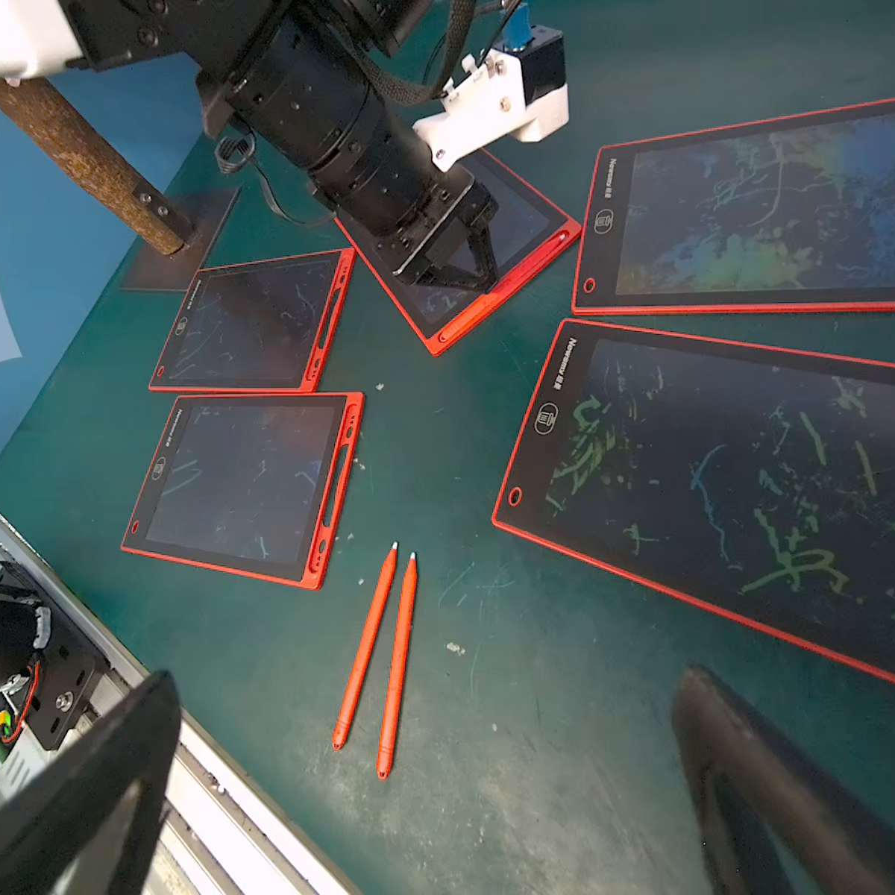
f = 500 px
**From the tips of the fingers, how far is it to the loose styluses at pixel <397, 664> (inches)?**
The fingertips are 9.2 inches from the loose styluses at pixel <397, 664>.

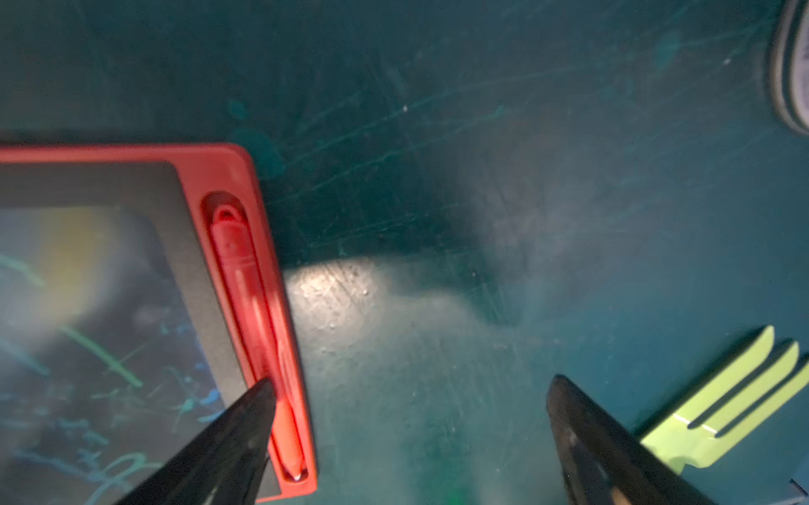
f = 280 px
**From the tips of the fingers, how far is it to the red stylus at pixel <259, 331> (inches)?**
The fingertips are 2.0 inches from the red stylus at pixel <259, 331>.

